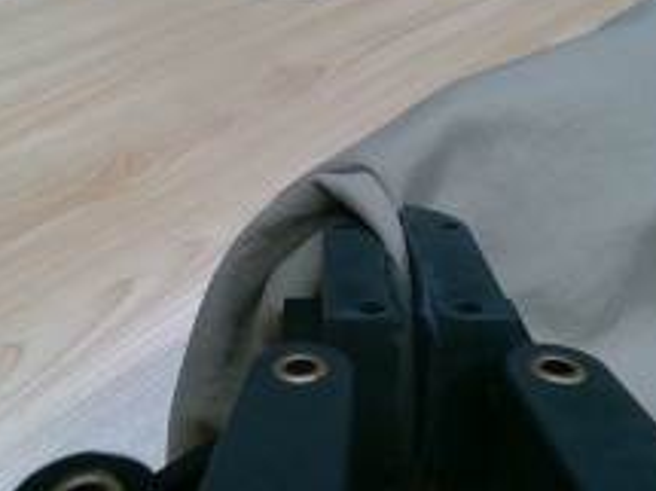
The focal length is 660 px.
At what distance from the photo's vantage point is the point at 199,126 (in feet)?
1.14

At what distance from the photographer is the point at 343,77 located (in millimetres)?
380

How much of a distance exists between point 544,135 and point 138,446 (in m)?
0.19

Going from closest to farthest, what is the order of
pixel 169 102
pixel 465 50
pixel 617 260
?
1. pixel 617 260
2. pixel 169 102
3. pixel 465 50

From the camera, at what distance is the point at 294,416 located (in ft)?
0.21

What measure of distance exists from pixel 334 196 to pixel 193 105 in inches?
10.52

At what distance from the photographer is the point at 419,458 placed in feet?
0.27

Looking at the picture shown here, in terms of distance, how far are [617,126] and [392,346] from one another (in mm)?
79

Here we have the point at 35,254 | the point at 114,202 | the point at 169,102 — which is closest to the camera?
the point at 35,254

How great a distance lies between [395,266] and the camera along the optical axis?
0.10 m

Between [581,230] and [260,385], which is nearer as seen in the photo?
[260,385]

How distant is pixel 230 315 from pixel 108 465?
5.6 centimetres

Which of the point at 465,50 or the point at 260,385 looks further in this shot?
the point at 465,50

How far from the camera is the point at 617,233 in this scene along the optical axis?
0.12 metres

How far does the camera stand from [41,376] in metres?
0.26

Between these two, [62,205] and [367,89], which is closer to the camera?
[62,205]

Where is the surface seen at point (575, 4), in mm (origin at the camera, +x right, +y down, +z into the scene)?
(169, -165, 449)

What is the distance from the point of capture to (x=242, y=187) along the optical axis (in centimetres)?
32.4

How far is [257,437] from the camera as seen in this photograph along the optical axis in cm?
6.1

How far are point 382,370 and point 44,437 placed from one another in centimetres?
20.6

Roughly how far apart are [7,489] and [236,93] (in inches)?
8.79

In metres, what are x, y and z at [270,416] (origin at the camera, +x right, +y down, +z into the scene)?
(-0.006, 0.016, 0.064)

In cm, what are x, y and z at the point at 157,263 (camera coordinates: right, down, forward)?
(-7.6, 0.8, 29.3)
